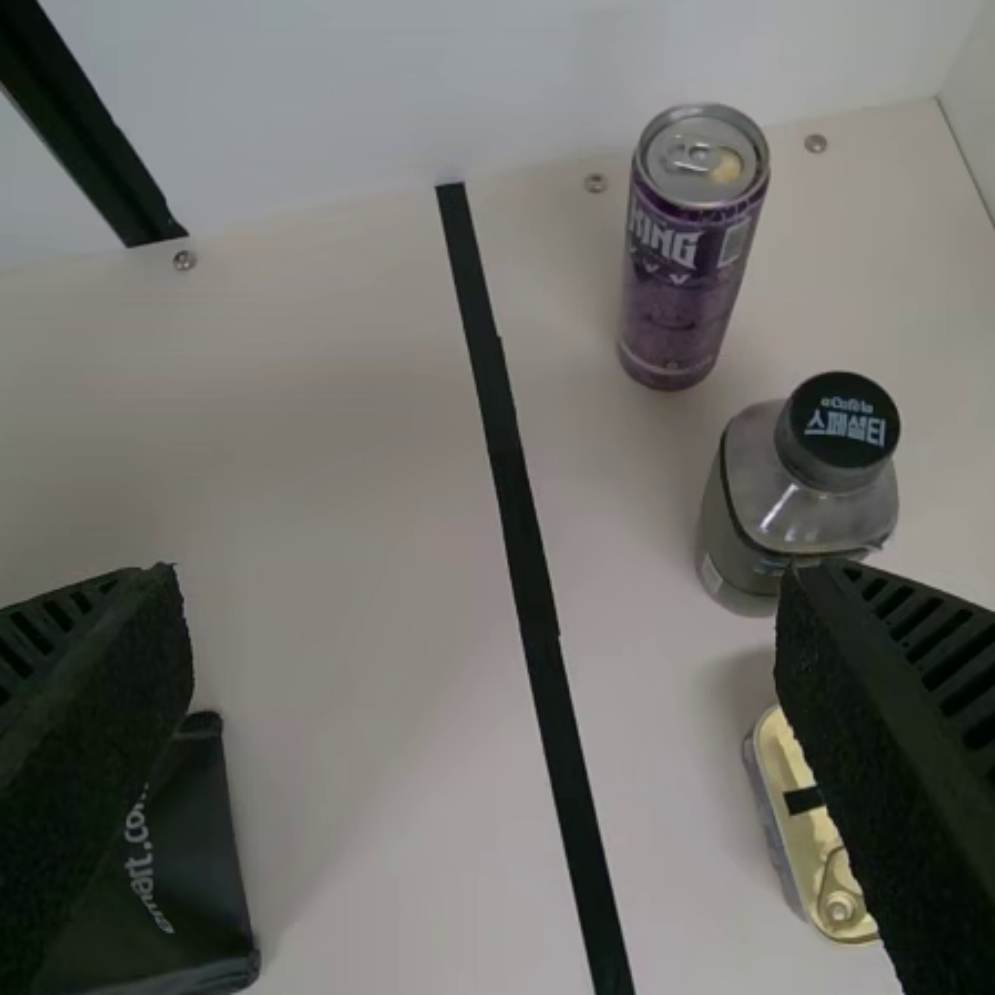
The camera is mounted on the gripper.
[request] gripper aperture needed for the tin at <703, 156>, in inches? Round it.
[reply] 2
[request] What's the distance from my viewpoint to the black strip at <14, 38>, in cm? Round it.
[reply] 40
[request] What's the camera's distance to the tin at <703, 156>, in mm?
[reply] 353
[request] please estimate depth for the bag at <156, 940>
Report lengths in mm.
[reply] 354
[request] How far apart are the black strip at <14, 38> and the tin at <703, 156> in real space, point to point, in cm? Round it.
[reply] 32
